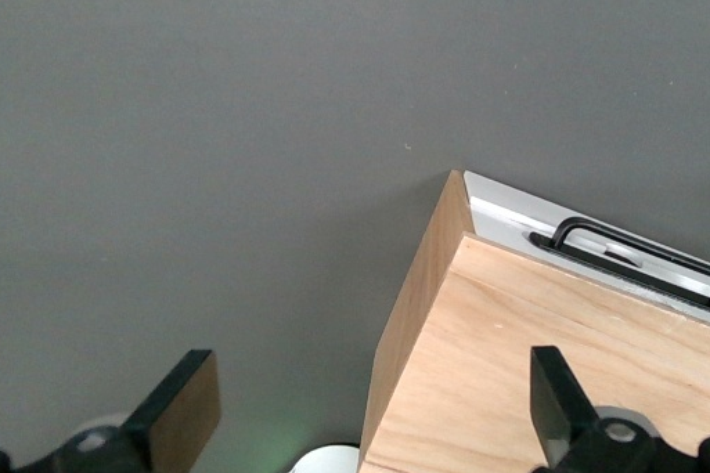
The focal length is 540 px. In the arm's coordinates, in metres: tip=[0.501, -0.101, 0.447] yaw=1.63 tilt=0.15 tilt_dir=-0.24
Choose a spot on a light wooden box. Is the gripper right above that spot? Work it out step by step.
Light wooden box: pixel (450, 437)
Spot straight below the gripper: (418, 141)
Gap right in the picture: about 0.031 m
Gap up in the picture: about -0.224 m
Picture right, in the arm's axes = (cos(yaw), sin(yaw)) = (cos(1.63), sin(1.63)) = (-0.059, 0.998)
Picture up, in the arm's axes = (-sin(yaw), cos(yaw)) = (-0.998, -0.059)
Move = gap right * picture right + gap up * picture up = 0.031 * (-0.059, 0.998) + (-0.224) * (-0.998, -0.059) = (0.222, 0.044) m
Goal = tip + move = (0.501, -0.101) + (0.222, 0.044) = (0.723, -0.057) m
Distance to move = sqrt(0.222^2 + 0.044^2) = 0.226 m
Lined up (within 0.02 m)? 0.226 >= 0.02, so no
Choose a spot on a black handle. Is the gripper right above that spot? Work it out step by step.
Black handle: pixel (554, 242)
Spot straight below the gripper: (418, 141)
Gap right in the picture: about 0.122 m
Gap up in the picture: about -0.065 m
Picture right, in the arm's axes = (cos(yaw), sin(yaw)) = (cos(1.63), sin(1.63)) = (-0.059, 0.998)
Picture up, in the arm's axes = (-sin(yaw), cos(yaw)) = (-0.998, -0.059)
Move = gap right * picture right + gap up * picture up = 0.122 * (-0.059, 0.998) + (-0.065) * (-0.998, -0.059) = (0.058, 0.126) m
Goal = tip + move = (0.501, -0.101) + (0.058, 0.126) = (0.559, 0.025) m
Distance to move = sqrt(0.058^2 + 0.126^2) = 0.139 m
Lined up (within 0.02 m)? 0.139 >= 0.02, so no
